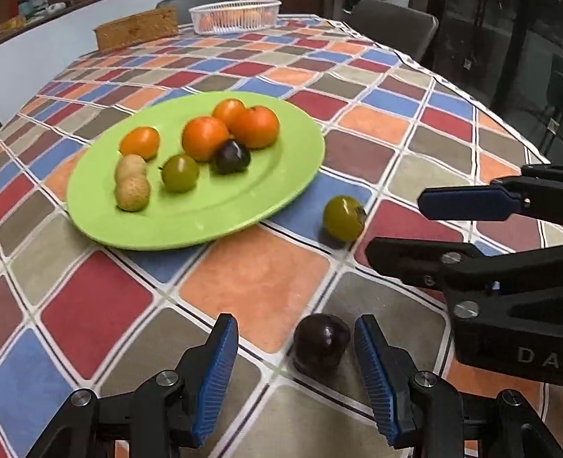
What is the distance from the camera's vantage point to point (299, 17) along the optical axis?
2.892 ft

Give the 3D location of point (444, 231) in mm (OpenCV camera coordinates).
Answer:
(116, 1, 195)

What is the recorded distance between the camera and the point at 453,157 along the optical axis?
0.262 m

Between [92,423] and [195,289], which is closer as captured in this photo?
[92,423]

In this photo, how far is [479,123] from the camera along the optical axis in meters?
0.328

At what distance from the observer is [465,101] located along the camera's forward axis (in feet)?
1.238

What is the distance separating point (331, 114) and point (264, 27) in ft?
1.851

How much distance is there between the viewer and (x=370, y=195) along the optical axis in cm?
22.0

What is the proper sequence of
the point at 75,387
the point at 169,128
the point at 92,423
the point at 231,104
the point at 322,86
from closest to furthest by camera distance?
1. the point at 92,423
2. the point at 75,387
3. the point at 231,104
4. the point at 169,128
5. the point at 322,86

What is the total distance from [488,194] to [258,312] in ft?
0.433

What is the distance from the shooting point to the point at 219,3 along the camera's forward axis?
2.457 ft

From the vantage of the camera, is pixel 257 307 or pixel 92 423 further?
pixel 257 307

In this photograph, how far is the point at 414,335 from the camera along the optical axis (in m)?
0.144

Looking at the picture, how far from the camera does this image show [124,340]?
14.3cm

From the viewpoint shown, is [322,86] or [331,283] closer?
[331,283]

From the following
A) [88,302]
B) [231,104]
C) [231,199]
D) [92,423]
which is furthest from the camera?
[231,104]

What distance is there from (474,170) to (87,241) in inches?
13.40

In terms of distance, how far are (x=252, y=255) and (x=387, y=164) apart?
147 millimetres

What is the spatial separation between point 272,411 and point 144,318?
86mm

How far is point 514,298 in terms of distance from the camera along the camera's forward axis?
60mm

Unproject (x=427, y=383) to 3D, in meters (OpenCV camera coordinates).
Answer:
(0.040, 0.042, 0.069)

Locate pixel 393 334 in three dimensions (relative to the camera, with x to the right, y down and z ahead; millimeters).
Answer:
(58, 55, 145)

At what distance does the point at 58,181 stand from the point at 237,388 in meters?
0.269
